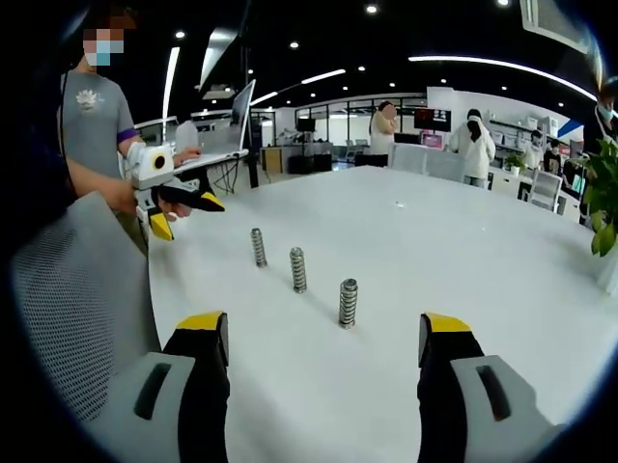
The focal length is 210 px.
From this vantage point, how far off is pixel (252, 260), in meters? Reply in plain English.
The distance from the camera to pixel (252, 260) is 0.31 meters.
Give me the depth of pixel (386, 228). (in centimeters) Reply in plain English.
The distance from the camera to pixel (386, 228) is 41 centimeters.
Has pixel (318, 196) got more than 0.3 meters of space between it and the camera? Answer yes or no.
Yes
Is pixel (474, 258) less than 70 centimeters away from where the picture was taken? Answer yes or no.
Yes
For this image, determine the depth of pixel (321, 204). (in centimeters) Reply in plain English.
The range from the camera to pixel (321, 204) is 57 centimeters.
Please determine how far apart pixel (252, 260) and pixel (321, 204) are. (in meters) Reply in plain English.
The distance from pixel (252, 260) to pixel (321, 204) is 0.31 meters.
